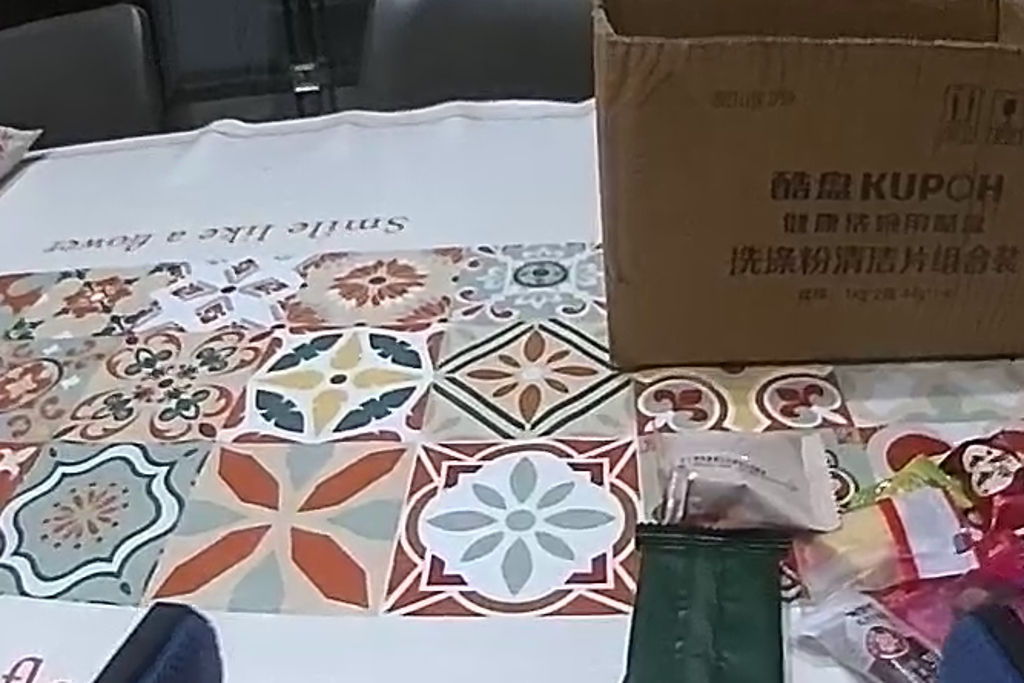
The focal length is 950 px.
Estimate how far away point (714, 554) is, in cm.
30.5
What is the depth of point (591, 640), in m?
0.290
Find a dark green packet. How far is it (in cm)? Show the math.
Pixel: (706, 650)
Opposite edges: (630, 639), (784, 654)
Size in pixels = √((784 − 630)² + (654 − 639)²) = 155 px
True size ≈ 4.7 cm
Distance from the camera = focal length × true size ÷ size in pixels = 950 × 4.7 ÷ 155 = 28.8 cm
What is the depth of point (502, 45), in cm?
82.3
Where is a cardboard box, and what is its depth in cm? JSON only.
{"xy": [860, 171], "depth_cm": 36.5}
